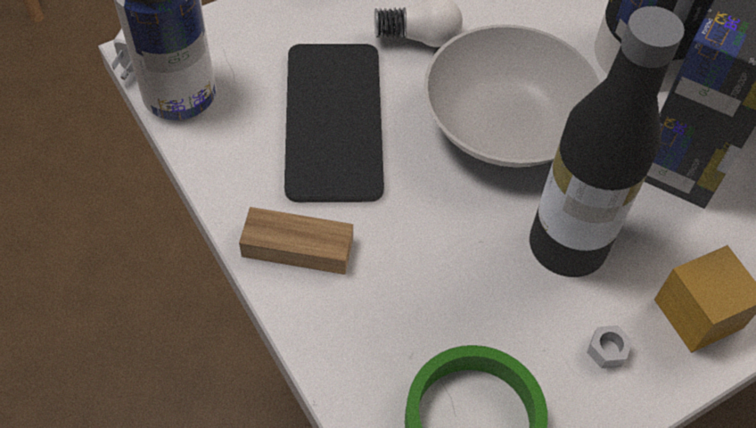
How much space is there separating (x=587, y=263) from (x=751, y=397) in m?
1.004

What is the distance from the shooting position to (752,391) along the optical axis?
4.986ft

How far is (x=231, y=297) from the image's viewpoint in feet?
5.188

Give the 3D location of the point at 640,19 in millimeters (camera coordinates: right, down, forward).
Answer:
(144, -107, 506)

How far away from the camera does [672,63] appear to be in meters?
0.751

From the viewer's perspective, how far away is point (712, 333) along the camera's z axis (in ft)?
2.079

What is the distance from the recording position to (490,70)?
77.2cm

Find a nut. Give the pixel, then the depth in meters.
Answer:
[612,336], 0.649 meters

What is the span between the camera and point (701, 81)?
62.4 centimetres

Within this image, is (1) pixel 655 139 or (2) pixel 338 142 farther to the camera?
(2) pixel 338 142

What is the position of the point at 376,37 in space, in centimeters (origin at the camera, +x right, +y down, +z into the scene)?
(-0.1, -15.0, 78.3)

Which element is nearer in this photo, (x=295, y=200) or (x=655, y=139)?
(x=655, y=139)

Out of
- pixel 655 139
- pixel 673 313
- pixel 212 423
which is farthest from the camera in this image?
pixel 212 423

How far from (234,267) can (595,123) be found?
28.1cm

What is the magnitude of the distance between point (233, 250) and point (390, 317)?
129mm

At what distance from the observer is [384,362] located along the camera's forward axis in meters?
0.640

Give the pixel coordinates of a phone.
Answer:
[333, 124]

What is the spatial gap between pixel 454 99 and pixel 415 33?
6.9cm

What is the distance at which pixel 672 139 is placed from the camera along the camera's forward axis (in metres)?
0.679
